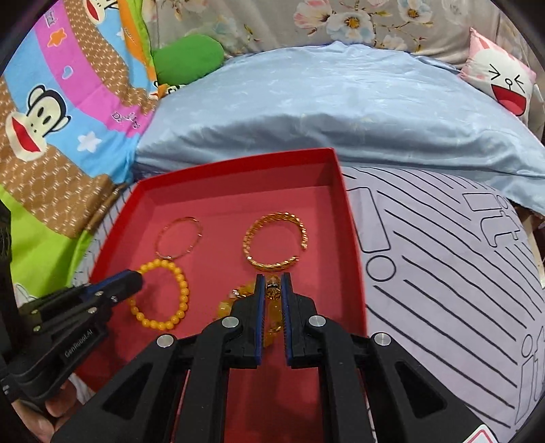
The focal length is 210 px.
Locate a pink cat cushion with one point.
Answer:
(503, 81)

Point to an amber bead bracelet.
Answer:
(238, 292)

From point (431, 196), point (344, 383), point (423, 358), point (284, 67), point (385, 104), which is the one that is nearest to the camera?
point (344, 383)

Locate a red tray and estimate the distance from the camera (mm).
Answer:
(332, 227), 189 mm

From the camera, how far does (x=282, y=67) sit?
51.3 cm

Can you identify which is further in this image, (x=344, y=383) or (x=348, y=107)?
(x=348, y=107)

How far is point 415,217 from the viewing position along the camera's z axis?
0.575 ft

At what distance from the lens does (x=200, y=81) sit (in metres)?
0.656

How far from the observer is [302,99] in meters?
0.312

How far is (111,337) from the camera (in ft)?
0.513

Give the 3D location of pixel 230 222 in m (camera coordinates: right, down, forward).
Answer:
(-0.045, -0.007, 0.218)

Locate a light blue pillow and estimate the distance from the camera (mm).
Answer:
(340,109), 271 mm

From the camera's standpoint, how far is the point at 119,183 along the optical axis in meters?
0.350

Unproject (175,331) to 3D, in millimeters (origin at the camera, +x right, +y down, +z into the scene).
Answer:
(-87, 90, 156)

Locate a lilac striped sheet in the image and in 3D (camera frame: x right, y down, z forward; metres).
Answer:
(442,256), at (0.153, 0.024, 0.145)

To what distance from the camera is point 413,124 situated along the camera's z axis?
239mm

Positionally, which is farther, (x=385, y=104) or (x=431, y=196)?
(x=385, y=104)

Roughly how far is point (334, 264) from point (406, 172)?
6.05 inches

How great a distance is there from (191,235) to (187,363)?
170 mm

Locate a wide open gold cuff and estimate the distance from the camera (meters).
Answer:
(274, 244), 0.191 meters

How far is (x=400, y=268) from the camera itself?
0.495ft

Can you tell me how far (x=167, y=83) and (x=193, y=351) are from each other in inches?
38.55

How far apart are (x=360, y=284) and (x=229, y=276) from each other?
0.382 feet
